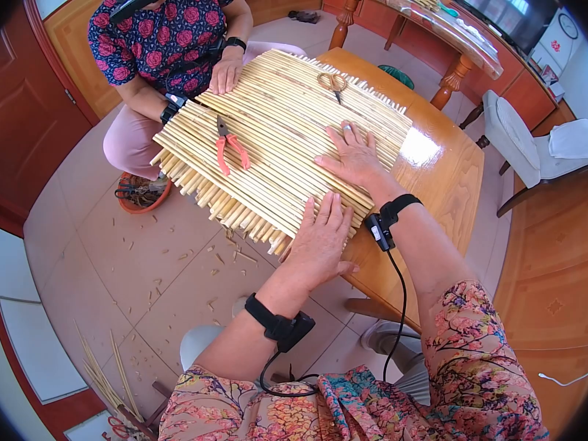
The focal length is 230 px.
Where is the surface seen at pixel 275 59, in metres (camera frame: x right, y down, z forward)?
(-0.049, -0.451, 0.516)

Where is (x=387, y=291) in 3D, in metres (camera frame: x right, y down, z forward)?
(0.171, 0.130, 0.373)

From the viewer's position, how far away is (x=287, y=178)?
1.312ft

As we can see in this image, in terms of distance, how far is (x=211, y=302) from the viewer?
73.9 centimetres

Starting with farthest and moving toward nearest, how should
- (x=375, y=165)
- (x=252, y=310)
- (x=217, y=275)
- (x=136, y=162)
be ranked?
(x=217, y=275) → (x=136, y=162) → (x=375, y=165) → (x=252, y=310)

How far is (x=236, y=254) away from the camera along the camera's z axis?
0.806 meters

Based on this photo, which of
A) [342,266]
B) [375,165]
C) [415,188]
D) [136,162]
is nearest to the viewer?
[342,266]

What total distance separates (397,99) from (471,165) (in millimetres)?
303

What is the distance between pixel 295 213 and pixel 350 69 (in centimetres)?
50.9

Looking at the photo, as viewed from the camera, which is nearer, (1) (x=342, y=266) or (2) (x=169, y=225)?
(1) (x=342, y=266)

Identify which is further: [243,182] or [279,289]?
[243,182]

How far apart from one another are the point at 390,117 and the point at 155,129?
2.070ft

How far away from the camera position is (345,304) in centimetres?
78.5

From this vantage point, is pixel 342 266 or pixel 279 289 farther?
pixel 342 266

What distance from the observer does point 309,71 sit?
0.506m

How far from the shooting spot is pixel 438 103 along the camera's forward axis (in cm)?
75.4

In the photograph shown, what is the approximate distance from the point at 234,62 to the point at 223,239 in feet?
1.999

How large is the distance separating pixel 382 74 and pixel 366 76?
0.251 ft

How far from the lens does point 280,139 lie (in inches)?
16.70

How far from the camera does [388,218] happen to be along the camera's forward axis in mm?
327

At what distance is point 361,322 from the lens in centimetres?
78.4

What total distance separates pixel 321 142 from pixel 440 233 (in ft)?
0.922

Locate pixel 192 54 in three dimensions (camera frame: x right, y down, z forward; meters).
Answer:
(-0.275, -0.455, 0.447)
